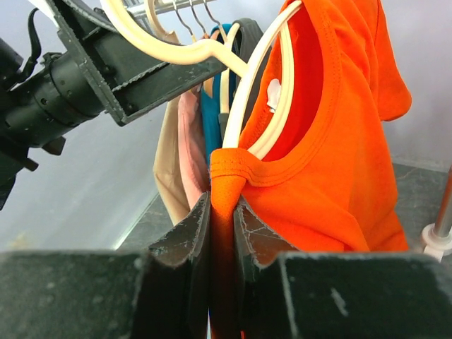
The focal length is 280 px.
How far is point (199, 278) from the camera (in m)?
0.070
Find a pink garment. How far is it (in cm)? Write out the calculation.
Location: (192, 147)
Endpoints: (178, 151), (204, 148)
Apparent size = √((204 - 178)² + (151 - 148)²) = 26 px
Real size ≈ 3.5 cm
Depth = focal length × real size / apparent size = 280 × 3.5 / 26 = 37.7 cm
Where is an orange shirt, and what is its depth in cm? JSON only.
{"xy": [322, 188], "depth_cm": 18.4}
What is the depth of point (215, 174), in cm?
12.7
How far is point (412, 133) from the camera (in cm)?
60.9
